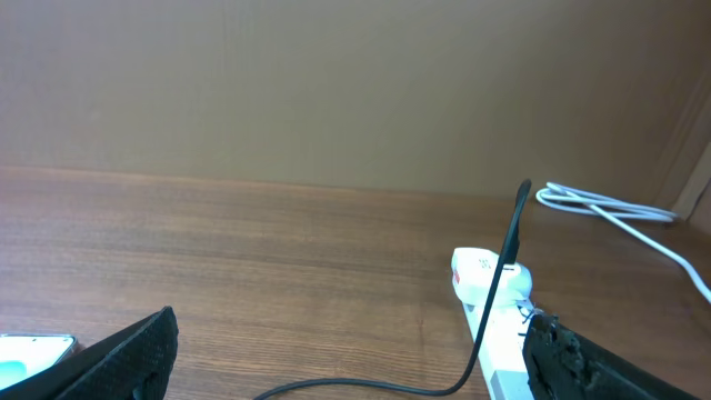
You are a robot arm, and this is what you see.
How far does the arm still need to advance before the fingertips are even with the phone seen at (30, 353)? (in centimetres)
13.5 centimetres
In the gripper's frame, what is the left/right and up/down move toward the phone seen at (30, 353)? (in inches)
left by 10.2 inches, down by 6.3 inches
